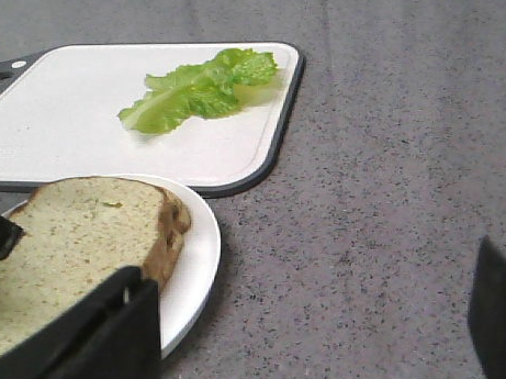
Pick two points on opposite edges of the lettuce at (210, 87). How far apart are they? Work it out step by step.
Physical size ~ 15.0 cm
Edges: (118, 118), (276, 66)
Apparent size = sqrt((276 - 118)**2 + (118 - 66)**2) = 166 px
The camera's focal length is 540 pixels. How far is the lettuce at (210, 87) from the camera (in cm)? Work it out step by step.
Distance from the camera = focal length * physical size / apparent size = 540 * 15.0 / 166 = 48.8 cm
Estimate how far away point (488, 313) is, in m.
0.105
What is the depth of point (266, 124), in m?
0.475
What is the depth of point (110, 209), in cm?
35.5
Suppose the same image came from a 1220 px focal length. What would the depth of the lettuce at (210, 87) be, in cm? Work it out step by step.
Distance from the camera = focal length * physical size / apparent size = 1220 * 15.0 / 166 = 110.2 cm
